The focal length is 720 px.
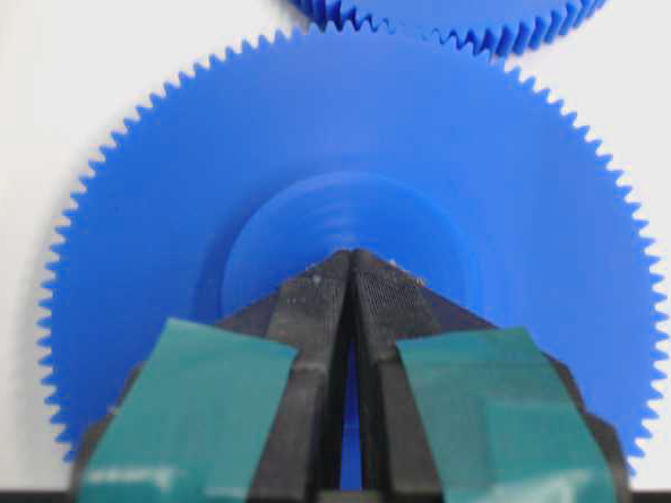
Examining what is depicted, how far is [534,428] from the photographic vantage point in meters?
0.071

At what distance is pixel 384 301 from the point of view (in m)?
0.113

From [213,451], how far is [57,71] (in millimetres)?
92

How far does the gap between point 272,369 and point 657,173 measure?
87 millimetres

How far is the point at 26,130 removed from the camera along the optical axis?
0.428ft

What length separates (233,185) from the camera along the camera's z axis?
150 mm

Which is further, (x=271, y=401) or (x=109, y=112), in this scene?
(x=109, y=112)

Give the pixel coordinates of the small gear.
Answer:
(455,3)

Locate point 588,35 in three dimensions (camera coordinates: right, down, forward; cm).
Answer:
(4.7, -4.0, 13.5)

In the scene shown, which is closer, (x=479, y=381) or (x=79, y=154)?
(x=479, y=381)

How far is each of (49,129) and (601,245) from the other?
0.359 feet

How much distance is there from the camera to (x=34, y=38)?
132 mm

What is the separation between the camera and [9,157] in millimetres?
130

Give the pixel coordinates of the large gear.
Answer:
(500, 173)

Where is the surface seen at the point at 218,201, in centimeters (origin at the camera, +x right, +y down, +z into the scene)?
(-2.4, -1.0, 15.0)

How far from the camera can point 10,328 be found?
12.7 centimetres

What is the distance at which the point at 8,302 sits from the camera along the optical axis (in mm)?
128

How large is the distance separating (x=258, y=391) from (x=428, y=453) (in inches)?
0.76
